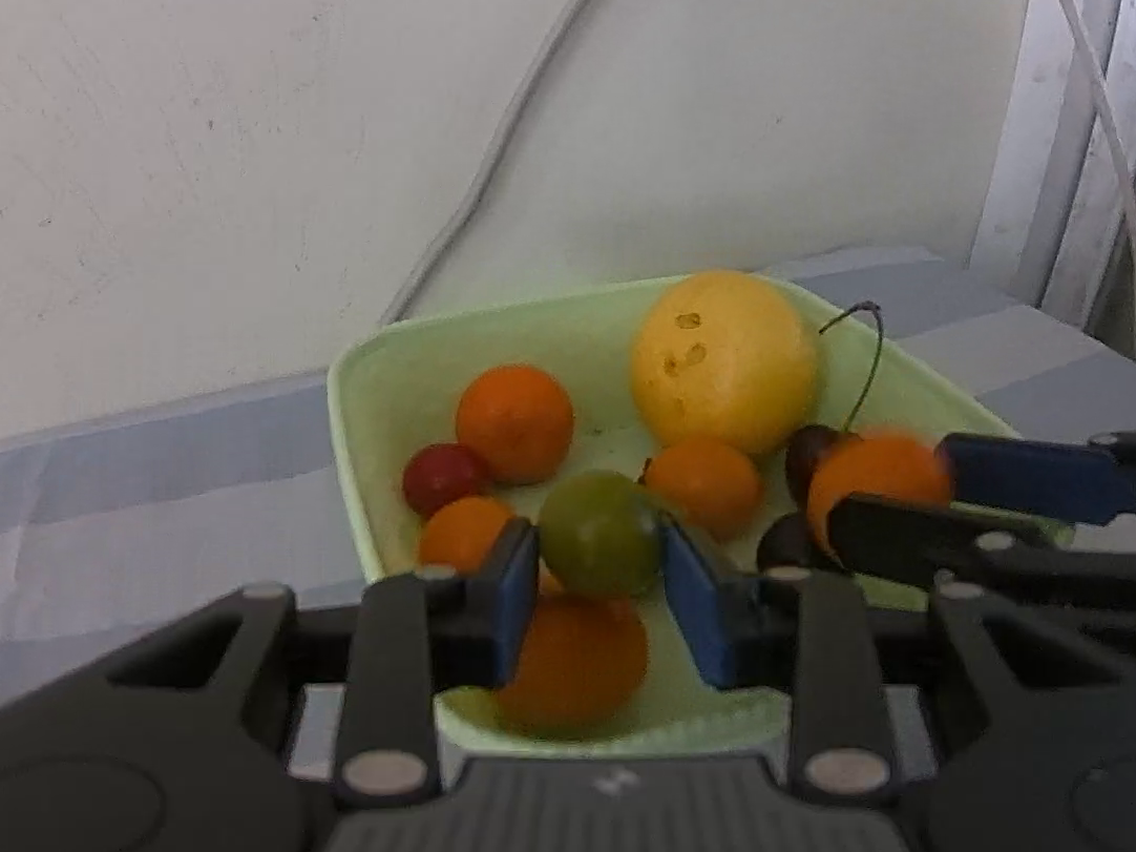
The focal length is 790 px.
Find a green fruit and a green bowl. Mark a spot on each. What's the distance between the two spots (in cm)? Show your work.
Green fruit: pixel (601, 534), depth ≈ 14.1 cm
Green bowl: pixel (353, 435), depth ≈ 20.2 cm
Gap in the image plane ≈ 6.8 cm
Depth gap = 20.2 − 14.1 = 6.1 cm
Distance = √(gap in the image plane² + depth gap²) = √(6.8² + 6.1²) = 9.1 cm
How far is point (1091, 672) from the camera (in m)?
0.072
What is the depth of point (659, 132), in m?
0.356
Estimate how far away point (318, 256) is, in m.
0.305
